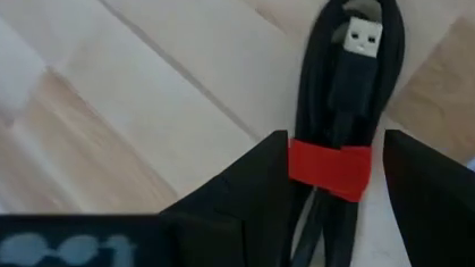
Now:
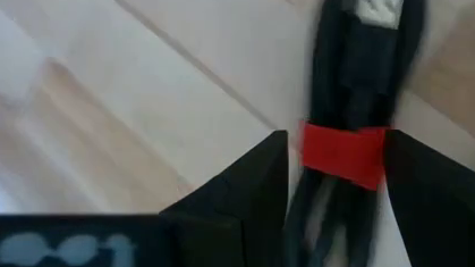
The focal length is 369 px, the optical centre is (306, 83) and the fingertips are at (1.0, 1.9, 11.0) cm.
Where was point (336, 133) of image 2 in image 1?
[321, 149]
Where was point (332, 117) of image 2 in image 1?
[318, 135]
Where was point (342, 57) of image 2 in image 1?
[328, 81]
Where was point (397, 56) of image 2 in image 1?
[376, 83]
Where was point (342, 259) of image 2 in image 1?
[320, 266]
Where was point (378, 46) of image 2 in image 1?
[361, 74]
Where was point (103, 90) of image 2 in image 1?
[101, 102]
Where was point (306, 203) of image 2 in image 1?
[293, 215]
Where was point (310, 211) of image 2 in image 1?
[296, 222]
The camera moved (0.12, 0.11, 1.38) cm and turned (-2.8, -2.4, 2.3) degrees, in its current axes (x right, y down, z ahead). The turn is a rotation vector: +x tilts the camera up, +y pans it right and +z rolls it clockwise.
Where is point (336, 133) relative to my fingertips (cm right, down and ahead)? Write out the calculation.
In image 1: (321, 149)
Lens distortion: small
Corrected for the turn = (321, 149) rotated by (2.8, 2.4, -2.3) degrees = (339, 130)
Disparity in x = 339 − 336 = 3 px, too small to triangulate
Estimated depth ≈ 11.0 cm
Right of the camera = (x − centre x) × depth / focal length = (336 − 306) × 11.0 / 369 = 0.9 cm
Down from the camera = (y − centre y) × depth / focal length = (133 − 83) × 11.0 / 369 = 1.5 cm
Offset = (right, down, depth) − fingertips = (0.9, 1.5, 11.0) − (1.0, 1.9, 11.0) = (-0.1, -0.4, 0.0) cm
Between the fingers? yes
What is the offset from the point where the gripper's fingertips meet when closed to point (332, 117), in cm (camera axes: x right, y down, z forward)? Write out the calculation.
In image 1: (318, 135)
Lens distortion: small
Corrected for the turn = (318, 135) rotated by (2.8, 2.4, -2.3) degrees = (335, 116)
Disparity in x = 335 − 332 = 3 px, too small to triangulate
Estimated depth ≈ 11.4 cm
Right of the camera = (x − centre x) × depth / focal length = (332 − 306) × 11.4 / 369 = 0.8 cm
Down from the camera = (y − centre y) × depth / focal length = (117 − 83) × 11.4 / 369 = 1.1 cm
Offset = (right, down, depth) − fingertips = (0.8, 1.1, 11.4) − (1.0, 1.9, 11.0) = (-0.2, -0.8, 0.4) cm
Between the fingers? maybe
